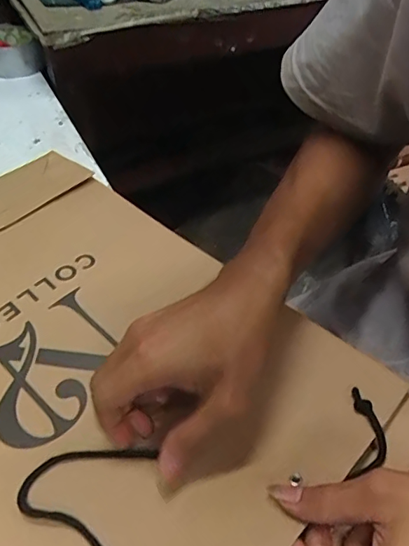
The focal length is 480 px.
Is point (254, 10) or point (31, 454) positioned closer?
point (31, 454)

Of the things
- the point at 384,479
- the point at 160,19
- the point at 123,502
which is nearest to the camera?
the point at 384,479

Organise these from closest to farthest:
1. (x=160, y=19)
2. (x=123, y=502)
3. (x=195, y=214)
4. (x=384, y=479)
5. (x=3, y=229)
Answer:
(x=384, y=479)
(x=123, y=502)
(x=3, y=229)
(x=160, y=19)
(x=195, y=214)

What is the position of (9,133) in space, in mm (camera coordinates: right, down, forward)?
(-250, -179, 609)

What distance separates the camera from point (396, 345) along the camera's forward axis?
1.376 feet

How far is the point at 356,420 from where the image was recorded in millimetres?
331

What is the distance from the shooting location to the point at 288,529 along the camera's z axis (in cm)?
27.3

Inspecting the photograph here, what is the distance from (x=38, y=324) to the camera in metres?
0.385

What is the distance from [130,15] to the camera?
686mm

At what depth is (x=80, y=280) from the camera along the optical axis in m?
0.414

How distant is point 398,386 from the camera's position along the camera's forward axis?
348 millimetres

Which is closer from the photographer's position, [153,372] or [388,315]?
[153,372]

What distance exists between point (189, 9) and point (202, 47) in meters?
0.060

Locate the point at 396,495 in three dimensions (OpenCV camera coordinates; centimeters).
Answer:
(9.5, 11.0, 24.2)

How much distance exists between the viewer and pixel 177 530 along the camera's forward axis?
0.940 ft

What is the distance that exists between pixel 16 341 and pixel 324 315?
0.986 feet

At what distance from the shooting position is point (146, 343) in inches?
10.95

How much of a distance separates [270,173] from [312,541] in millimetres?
1538

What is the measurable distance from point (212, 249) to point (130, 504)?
1.195 m

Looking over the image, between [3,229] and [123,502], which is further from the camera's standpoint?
[3,229]

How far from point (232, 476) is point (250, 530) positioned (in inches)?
1.34

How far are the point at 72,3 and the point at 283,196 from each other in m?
0.540

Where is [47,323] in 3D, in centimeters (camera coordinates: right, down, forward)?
(-12.6, 4.0, 38.6)
